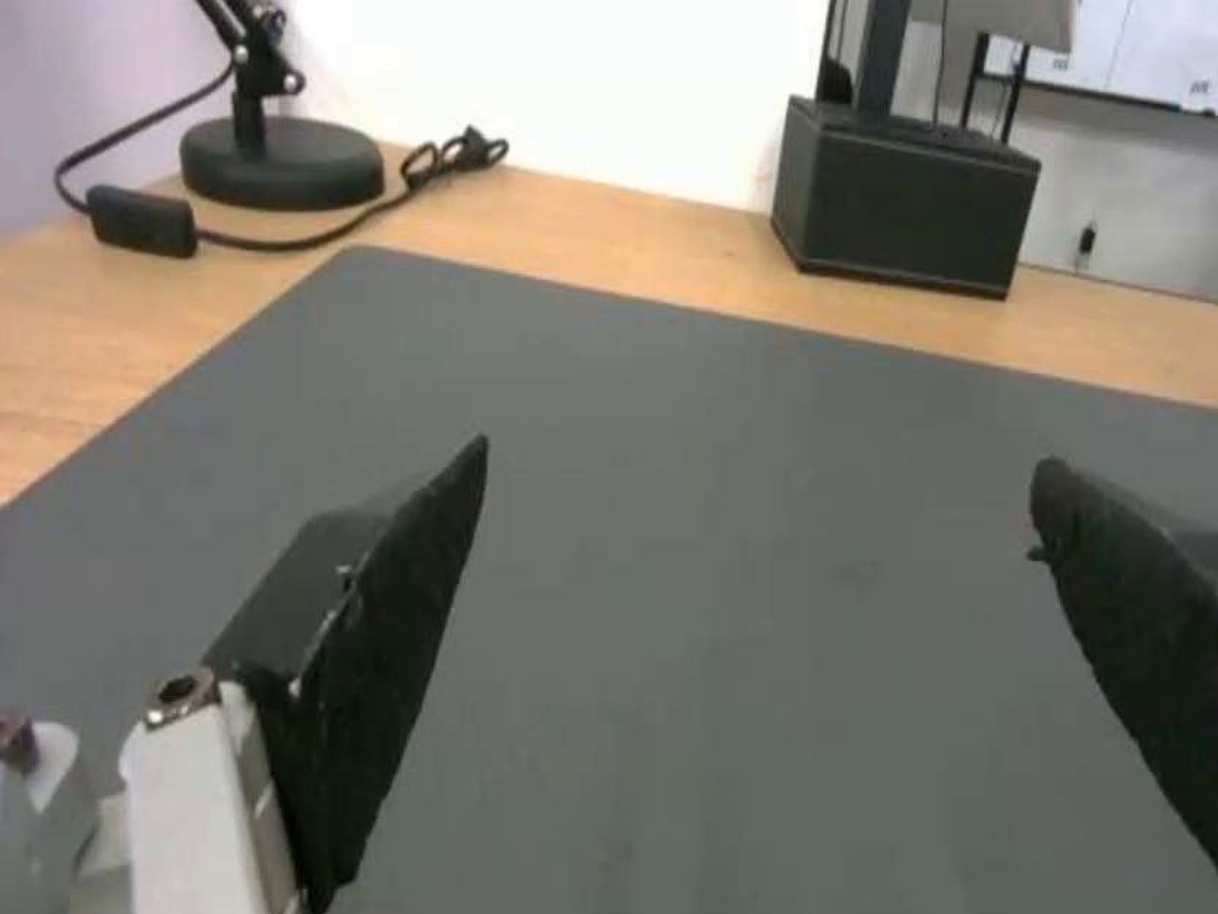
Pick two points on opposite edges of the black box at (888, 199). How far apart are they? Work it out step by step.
Physical span ≈ 22.0 cm
Edge pixels: (778, 179), (1024, 225)
Apparent span = sqrt((1024 - 778)^2 + (225 - 179)^2) = 250 px
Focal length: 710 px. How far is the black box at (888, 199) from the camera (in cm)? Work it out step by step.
Distance = focal length * physical span / apparent span = 710 * 22.0 / 250 = 62.5 cm
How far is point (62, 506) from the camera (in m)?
0.26
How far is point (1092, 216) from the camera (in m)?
2.96
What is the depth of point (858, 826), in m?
0.22
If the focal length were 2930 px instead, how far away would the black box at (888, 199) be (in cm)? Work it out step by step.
Distance = focal length * physical span / apparent span = 2930 * 22.0 / 250 = 257.8 cm
